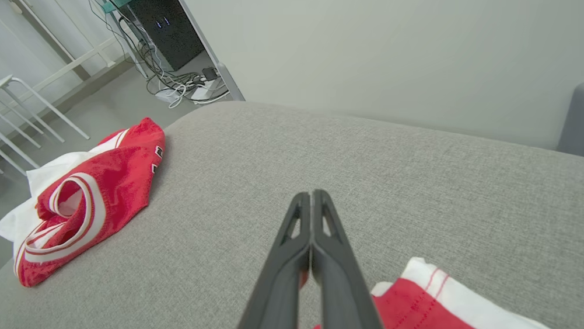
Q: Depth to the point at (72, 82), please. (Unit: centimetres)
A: That's 215.9 centimetres.
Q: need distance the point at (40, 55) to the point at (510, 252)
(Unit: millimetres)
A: About 2756 millimetres apart.
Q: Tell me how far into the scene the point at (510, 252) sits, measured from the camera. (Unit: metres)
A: Roughly 0.170 metres from the viewpoint.
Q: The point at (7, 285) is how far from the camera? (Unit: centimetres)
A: The point at (7, 285) sits about 32.5 centimetres away.
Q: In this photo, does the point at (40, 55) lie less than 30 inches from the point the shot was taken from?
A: no
